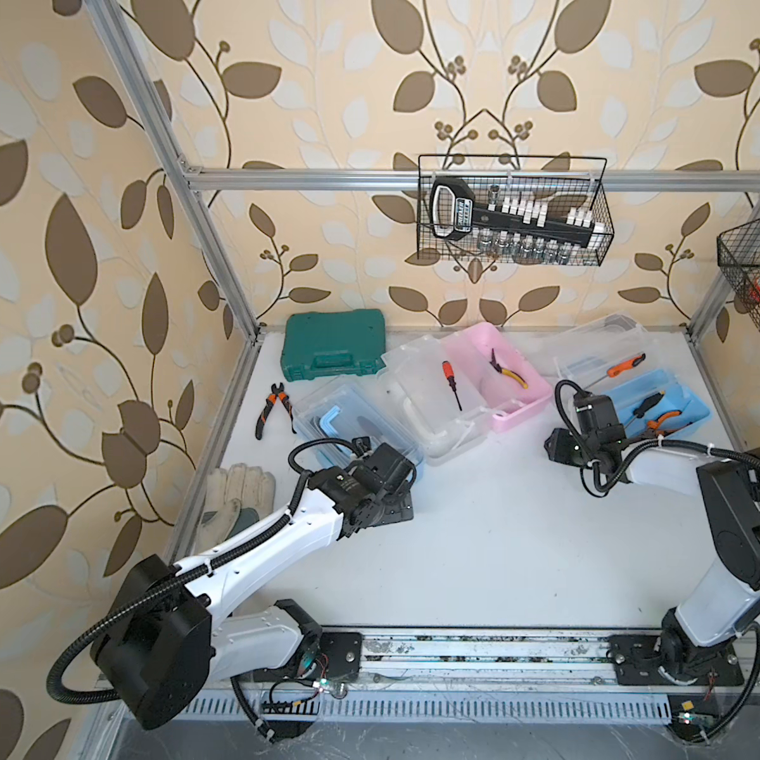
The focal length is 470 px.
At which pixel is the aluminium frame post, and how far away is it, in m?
(151, 104), 0.824 m
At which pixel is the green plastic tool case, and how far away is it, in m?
(319, 344), 1.158 m
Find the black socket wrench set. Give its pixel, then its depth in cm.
(508, 231), 88.2 cm
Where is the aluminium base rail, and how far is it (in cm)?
(470, 677), 74.5 cm
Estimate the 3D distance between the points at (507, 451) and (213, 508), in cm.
60.4
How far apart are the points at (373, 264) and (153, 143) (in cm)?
47.3
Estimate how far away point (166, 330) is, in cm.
91.6
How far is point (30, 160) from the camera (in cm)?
61.4
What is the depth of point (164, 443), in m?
0.907
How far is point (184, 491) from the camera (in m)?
0.984
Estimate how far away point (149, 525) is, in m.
0.857
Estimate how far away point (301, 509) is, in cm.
54.3
